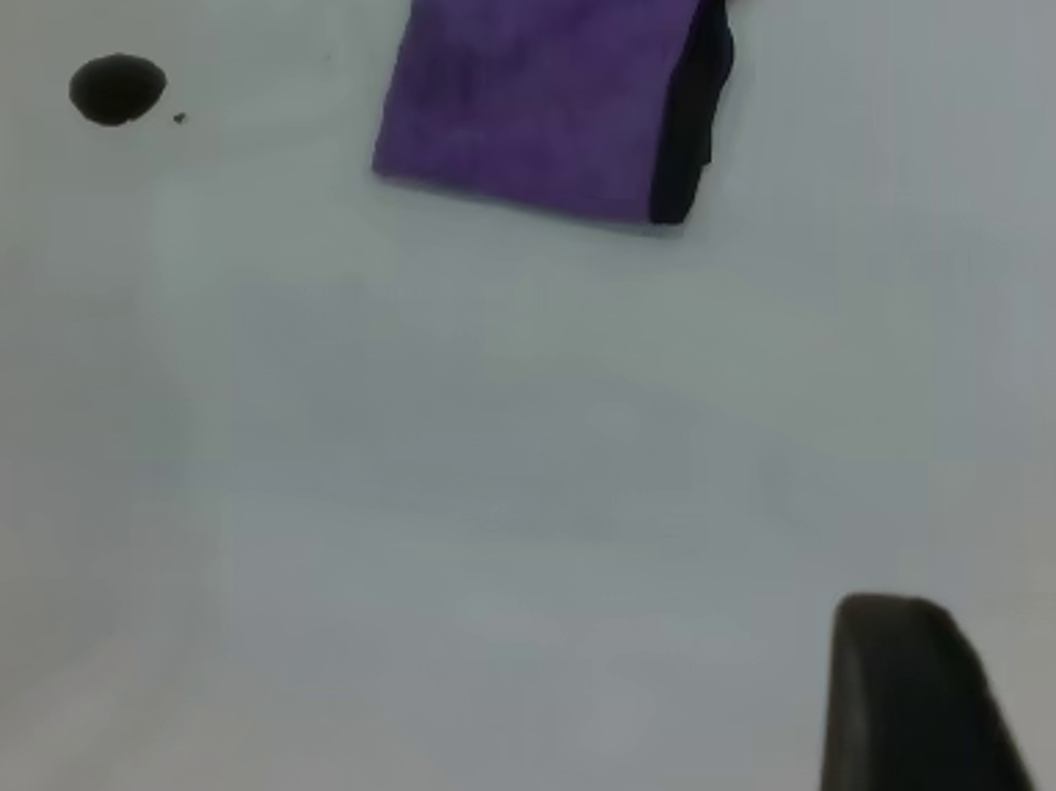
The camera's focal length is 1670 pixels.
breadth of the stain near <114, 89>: 3 cm
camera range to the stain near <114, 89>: 60 cm
